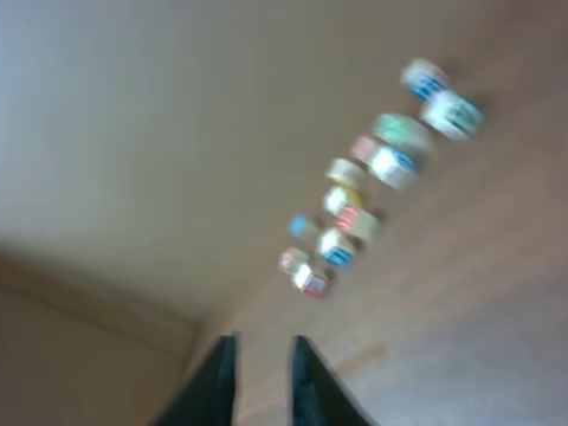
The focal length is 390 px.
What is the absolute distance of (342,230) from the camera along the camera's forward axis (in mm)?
473

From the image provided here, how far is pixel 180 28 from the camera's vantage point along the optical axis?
0.544 m

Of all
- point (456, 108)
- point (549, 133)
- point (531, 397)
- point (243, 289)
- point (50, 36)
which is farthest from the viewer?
point (243, 289)

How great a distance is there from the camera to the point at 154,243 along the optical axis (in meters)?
0.890

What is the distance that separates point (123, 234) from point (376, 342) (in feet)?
2.302

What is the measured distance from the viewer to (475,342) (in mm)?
268

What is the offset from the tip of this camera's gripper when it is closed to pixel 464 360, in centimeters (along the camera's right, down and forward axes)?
(12.9, 6.7, 17.4)

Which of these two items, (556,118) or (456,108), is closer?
(556,118)

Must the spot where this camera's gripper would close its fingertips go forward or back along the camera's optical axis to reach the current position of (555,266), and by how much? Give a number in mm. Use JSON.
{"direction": "forward", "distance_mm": 148}

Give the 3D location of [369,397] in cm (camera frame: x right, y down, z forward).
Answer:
(7.4, 15.9, 33.6)

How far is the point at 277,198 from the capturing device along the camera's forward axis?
75.1 centimetres

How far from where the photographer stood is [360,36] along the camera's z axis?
52.8 centimetres

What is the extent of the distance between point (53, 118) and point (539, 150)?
0.729 meters

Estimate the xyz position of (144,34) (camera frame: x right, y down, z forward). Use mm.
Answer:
(-206, -263, 554)

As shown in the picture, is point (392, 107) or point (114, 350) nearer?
point (392, 107)

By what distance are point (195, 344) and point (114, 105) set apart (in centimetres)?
65.8

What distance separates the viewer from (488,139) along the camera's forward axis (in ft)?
1.152

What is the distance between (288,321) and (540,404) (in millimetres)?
373

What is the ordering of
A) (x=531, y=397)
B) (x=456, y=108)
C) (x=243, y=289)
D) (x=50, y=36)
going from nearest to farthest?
1. (x=531, y=397)
2. (x=456, y=108)
3. (x=50, y=36)
4. (x=243, y=289)

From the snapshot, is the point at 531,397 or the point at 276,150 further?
the point at 276,150

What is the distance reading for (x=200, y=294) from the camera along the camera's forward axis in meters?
1.016

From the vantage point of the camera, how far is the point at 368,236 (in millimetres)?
462

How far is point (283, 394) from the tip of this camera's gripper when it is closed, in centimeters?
42.2

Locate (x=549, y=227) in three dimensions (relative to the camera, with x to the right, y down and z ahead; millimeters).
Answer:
(173, 10, 258)

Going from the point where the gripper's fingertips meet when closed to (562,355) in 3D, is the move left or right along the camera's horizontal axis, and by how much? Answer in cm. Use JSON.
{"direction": "right", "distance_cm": 15.7}

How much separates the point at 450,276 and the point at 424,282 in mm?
28

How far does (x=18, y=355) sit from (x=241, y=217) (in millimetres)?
651
